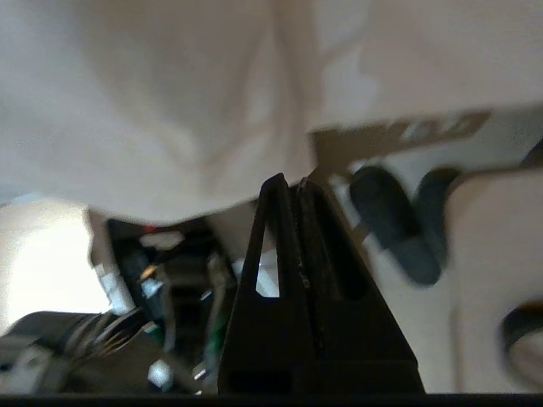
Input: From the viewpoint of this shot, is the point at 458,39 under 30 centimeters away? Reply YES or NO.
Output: YES.
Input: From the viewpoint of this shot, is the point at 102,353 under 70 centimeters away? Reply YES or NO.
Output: YES.
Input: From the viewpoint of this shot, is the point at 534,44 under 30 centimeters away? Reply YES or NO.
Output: YES.
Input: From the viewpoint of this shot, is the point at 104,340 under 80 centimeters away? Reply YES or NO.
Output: YES.
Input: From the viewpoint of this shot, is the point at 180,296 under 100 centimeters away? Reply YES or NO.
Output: YES.
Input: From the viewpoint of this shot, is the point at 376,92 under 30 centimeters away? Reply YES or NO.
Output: YES.
